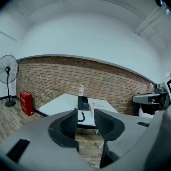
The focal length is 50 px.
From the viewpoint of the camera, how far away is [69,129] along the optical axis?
2.73 inches

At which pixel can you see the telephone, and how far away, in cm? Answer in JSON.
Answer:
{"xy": [83, 103], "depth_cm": 54.2}

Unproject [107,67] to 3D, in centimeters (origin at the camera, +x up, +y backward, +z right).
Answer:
(35.3, -89.5, 43.5)

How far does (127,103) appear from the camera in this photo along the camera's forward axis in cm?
93.4

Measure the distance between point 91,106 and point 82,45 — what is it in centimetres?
94.4

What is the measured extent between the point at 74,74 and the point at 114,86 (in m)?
0.823

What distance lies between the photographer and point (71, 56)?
0.825 m

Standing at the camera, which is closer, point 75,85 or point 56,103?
point 56,103

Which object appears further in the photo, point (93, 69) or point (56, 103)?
point (93, 69)

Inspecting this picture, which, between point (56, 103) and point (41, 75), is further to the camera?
point (41, 75)

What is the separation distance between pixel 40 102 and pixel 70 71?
1.086 meters

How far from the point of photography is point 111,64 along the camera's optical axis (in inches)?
32.47

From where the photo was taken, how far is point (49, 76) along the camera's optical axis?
3.049 feet

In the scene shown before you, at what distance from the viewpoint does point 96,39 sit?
716 millimetres

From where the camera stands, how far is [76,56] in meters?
0.804

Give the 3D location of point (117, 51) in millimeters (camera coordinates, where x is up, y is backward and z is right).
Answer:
(622, -727, 581)

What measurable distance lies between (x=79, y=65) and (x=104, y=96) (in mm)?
754

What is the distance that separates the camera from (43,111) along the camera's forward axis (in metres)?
0.324
